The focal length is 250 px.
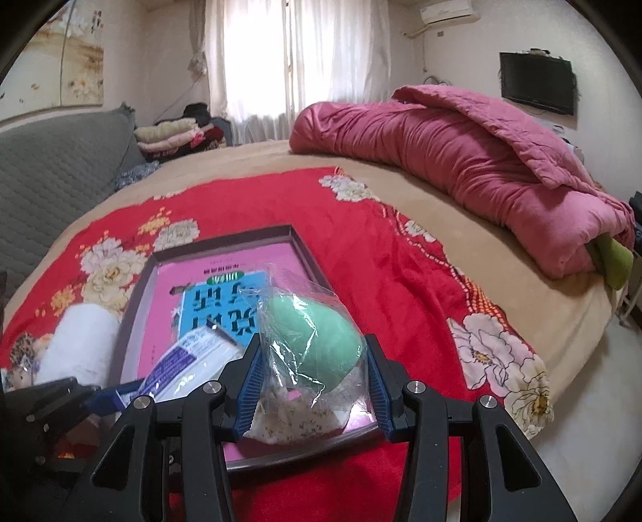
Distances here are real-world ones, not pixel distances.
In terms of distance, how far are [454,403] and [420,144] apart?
0.715 metres

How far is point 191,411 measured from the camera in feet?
0.204

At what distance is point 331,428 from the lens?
13.8 centimetres

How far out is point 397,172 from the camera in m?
0.772

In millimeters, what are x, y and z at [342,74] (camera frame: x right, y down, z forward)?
(308, -2354, 2197)

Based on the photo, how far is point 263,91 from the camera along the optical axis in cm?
211.1

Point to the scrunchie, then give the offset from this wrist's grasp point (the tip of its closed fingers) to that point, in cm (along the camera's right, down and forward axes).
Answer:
[288,418], offset (-1.8, 5.1, 0.4)

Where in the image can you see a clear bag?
(321, 341)

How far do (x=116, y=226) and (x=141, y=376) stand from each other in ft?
1.794

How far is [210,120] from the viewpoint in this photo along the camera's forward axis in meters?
2.016

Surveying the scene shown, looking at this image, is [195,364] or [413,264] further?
[413,264]

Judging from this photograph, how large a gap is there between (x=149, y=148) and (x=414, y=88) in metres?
1.830

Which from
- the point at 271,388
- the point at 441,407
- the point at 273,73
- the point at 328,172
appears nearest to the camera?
the point at 441,407

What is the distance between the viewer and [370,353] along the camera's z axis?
0.335 ft

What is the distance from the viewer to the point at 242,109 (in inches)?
85.83

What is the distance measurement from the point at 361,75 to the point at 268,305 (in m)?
3.287

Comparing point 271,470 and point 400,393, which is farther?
point 271,470

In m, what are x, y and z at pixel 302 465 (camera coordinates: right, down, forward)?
(-0.009, 0.126, 0.128)

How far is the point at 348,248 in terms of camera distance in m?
0.344
